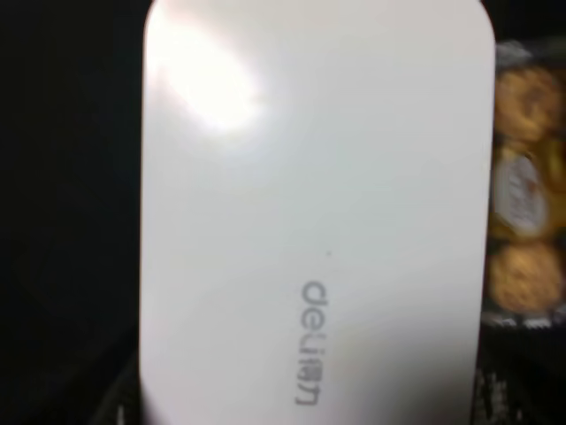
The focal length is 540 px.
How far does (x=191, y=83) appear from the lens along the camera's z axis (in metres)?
0.087

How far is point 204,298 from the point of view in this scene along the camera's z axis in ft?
0.303

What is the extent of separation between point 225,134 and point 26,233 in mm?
226

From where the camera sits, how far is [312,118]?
88 mm

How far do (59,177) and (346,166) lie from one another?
0.220m

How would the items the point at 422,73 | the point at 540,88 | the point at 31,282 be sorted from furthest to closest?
the point at 31,282 > the point at 540,88 > the point at 422,73

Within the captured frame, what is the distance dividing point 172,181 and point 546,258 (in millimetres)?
216

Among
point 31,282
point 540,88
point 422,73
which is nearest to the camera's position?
point 422,73

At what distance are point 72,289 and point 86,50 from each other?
0.120m

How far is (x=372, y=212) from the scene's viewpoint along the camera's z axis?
3.55 inches

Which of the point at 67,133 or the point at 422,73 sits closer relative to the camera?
the point at 422,73

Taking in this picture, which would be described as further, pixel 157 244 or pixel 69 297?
pixel 69 297

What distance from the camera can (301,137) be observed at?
0.088 meters

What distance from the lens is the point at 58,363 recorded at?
0.940ft

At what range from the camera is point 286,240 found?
0.091 m

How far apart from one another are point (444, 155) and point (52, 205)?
0.769 ft

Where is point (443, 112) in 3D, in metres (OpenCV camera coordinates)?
(0.026, -0.016, 0.088)

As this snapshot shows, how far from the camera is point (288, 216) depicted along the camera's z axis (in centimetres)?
9.0

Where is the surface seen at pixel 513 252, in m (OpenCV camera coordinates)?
(0.107, 0.018, 0.254)

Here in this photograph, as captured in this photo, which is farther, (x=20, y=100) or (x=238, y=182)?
(x=20, y=100)

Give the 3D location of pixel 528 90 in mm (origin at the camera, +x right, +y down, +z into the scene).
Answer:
(107, -54, 240)

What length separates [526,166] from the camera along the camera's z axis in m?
0.244
